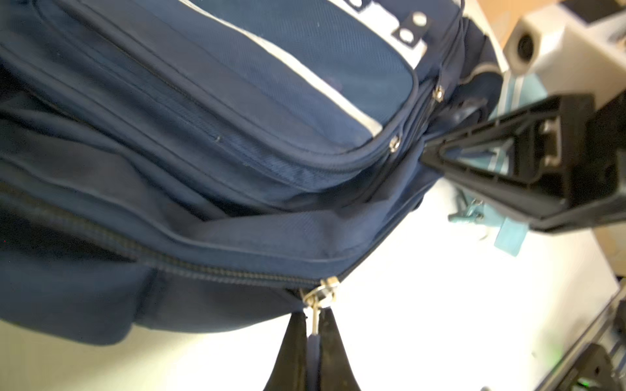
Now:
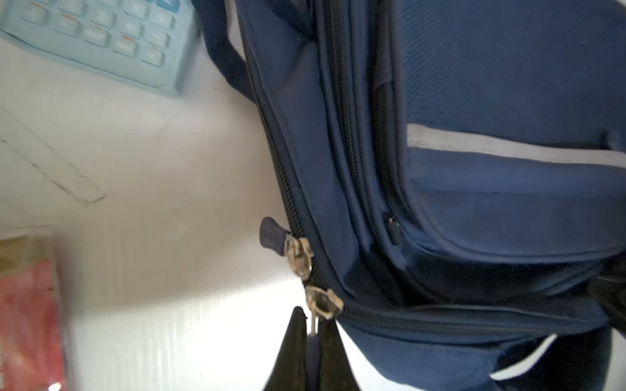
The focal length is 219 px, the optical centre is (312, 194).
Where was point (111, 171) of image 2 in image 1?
out of view
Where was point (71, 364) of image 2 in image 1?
out of view
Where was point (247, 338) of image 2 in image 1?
out of view
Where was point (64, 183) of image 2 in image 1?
out of view
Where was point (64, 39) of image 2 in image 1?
out of view
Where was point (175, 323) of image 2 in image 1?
out of view
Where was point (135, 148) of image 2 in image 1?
out of view
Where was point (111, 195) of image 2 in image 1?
out of view
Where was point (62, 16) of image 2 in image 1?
out of view
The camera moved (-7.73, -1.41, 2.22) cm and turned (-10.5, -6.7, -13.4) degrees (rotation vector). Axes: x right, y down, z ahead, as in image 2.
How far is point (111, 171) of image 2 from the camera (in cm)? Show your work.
Same point in image 1: out of view, so can't triangulate
Depth by eye ≈ 12.5 cm
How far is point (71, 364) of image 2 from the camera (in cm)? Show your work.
Same point in image 1: out of view, so can't triangulate
Depth by eye ≈ 11.8 cm
